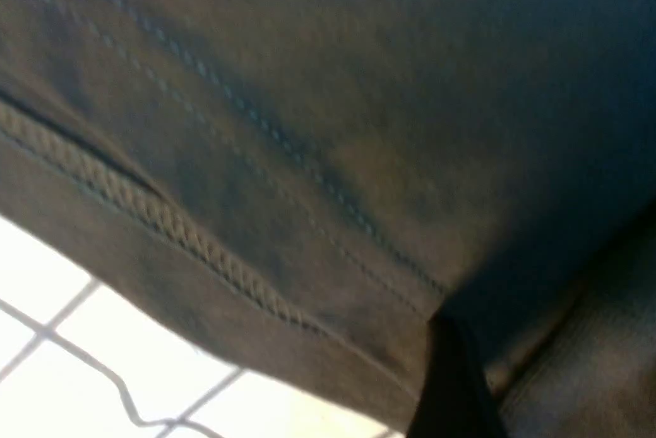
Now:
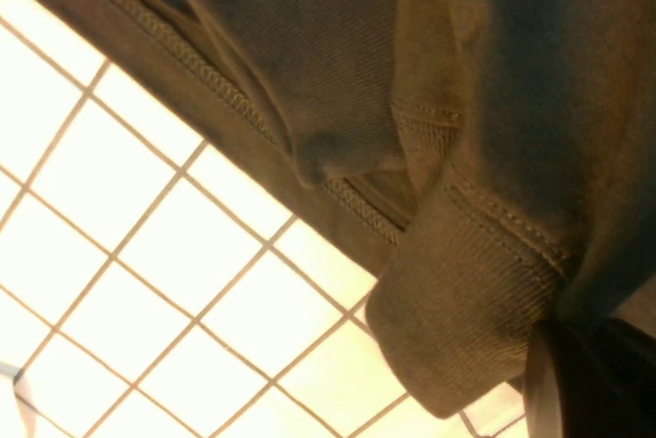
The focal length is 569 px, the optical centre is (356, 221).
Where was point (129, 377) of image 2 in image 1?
out of view
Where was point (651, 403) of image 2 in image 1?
on the gripper
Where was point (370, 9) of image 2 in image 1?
out of view
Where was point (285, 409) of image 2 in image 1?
out of view
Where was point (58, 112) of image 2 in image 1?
out of view
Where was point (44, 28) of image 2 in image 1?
out of view
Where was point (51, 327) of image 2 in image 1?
out of view
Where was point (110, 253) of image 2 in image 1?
out of view
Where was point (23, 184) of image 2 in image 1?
out of view
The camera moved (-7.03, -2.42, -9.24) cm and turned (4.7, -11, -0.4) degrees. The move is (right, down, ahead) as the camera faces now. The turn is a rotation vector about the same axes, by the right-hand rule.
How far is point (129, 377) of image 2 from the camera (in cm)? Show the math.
Same point in image 1: out of view, so can't triangulate
Estimated depth ≈ 23.6 cm
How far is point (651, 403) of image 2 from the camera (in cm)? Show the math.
Same point in image 1: it moves with the camera, so can't triangulate
Estimated depth ≈ 8.9 cm
